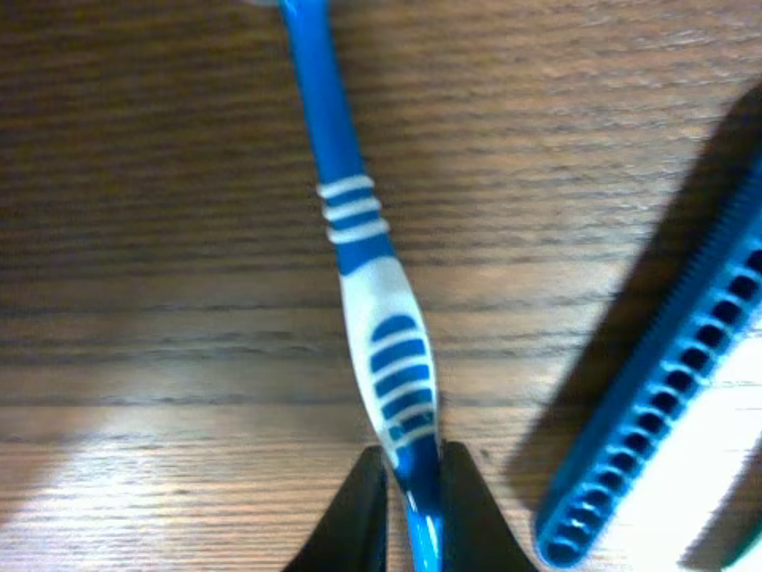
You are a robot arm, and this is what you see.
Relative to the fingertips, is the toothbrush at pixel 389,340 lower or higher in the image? Higher
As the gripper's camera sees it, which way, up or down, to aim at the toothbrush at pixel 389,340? Up
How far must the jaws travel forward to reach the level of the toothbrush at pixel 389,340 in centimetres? 0.6 cm
